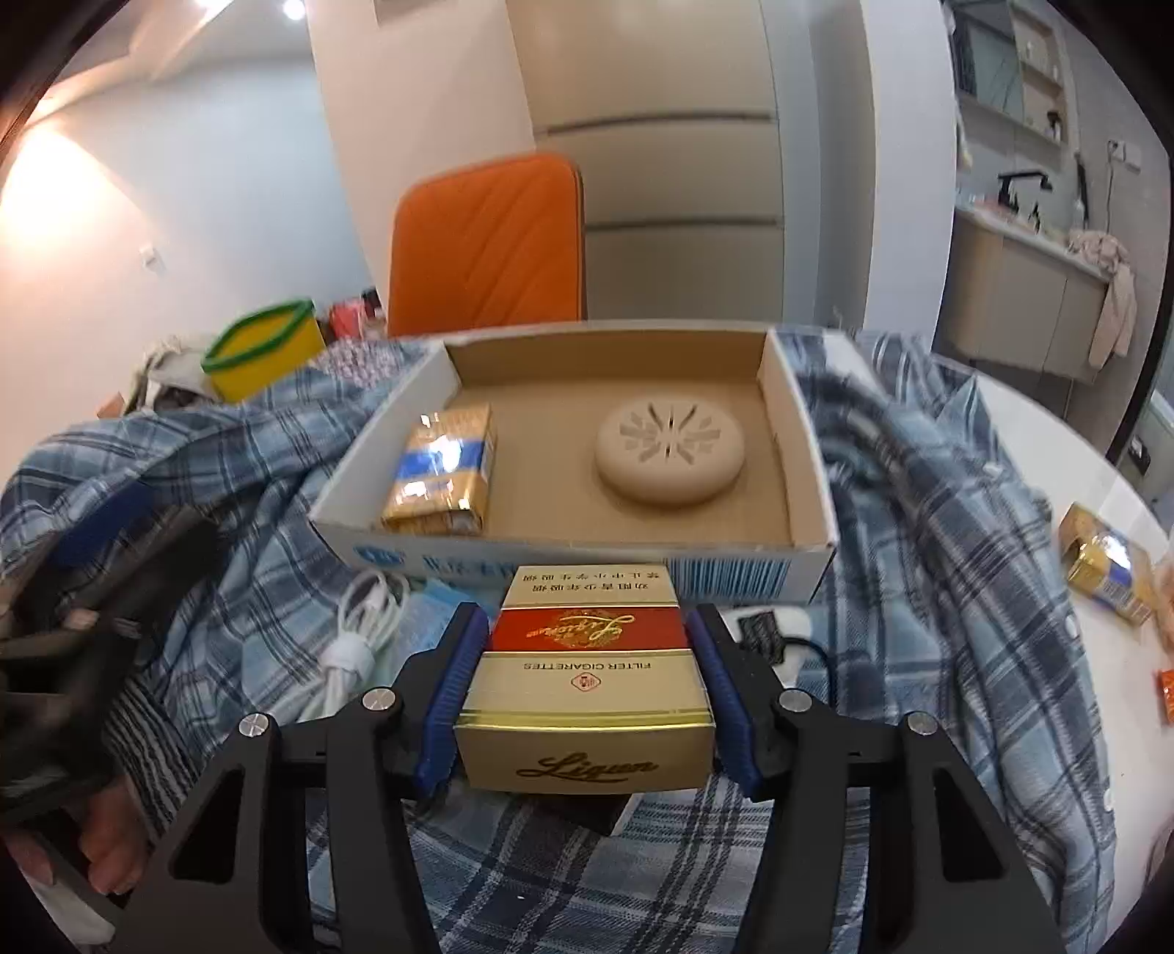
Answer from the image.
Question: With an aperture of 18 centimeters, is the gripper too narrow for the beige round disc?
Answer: No

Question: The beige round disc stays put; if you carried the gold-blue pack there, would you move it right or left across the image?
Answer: Right

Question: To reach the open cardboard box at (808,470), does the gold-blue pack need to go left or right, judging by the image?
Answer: Right

